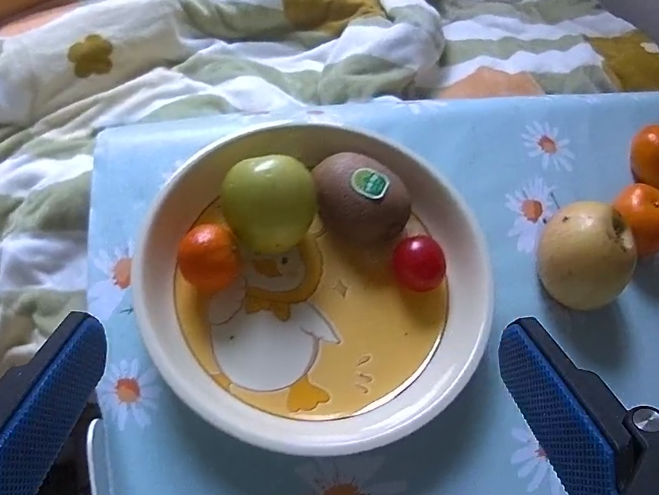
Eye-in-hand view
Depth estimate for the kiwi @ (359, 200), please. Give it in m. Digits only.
0.266
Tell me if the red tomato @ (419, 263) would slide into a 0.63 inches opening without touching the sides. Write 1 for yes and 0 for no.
0
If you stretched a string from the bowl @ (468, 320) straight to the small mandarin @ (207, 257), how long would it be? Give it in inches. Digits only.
5.8
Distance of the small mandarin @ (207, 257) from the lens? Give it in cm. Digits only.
23.9
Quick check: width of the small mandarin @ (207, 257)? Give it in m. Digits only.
0.033
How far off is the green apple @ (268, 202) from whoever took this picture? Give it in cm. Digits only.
24.8
